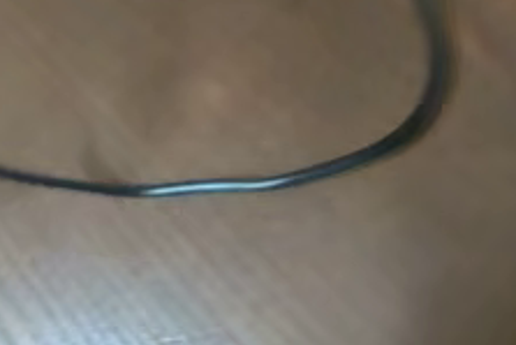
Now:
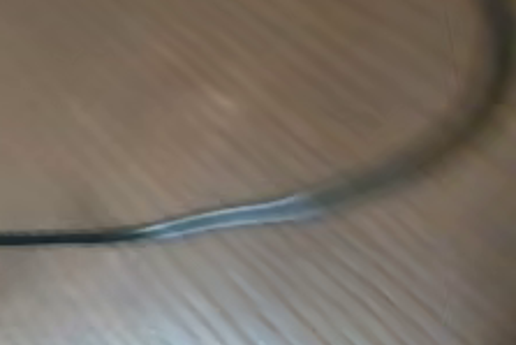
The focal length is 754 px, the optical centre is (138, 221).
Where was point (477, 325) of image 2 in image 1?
[409, 272]
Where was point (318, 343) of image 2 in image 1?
[286, 286]
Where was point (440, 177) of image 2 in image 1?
[386, 159]
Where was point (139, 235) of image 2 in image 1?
[141, 194]
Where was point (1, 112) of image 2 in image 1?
[18, 89]
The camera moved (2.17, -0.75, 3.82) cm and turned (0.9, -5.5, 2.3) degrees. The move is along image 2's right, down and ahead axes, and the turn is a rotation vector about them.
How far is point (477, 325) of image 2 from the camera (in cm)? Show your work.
Same point in image 1: (409, 272)
Lens distortion: small
Corrected for the turn = (409, 272) rotated by (-0.9, 5.5, -2.3) degrees = (496, 273)
Shift in y = 273 - 325 = -52 px
Pixels from centre = 273 - 221 = 52 px
Depth = (focal length · move down - pixels from centre · move ahead) / shift = (754 · (-0.75) - 52 · 3.82) / (-52) = (-565.5 - 198.64) / (-52) = -764.14 / (-52) = 14.7 cm
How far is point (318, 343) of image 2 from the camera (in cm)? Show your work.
Same point in image 1: (286, 286)
Lens distortion: small
Corrected for the turn = (286, 286) rotated by (-0.9, 5.5, -2.3) degrees = (366, 292)
Shift in y = 292 - 343 = -51 px
Pixels from centre = 292 - 221 = 71 px
Depth = (focal length · move down - pixels from centre · move ahead) / shift = (754 · (-0.75) - 71 · 3.82) / (-51) = (-565.5 - 271.22) / (-51) = -836.72 / (-51) = 16.4 cm
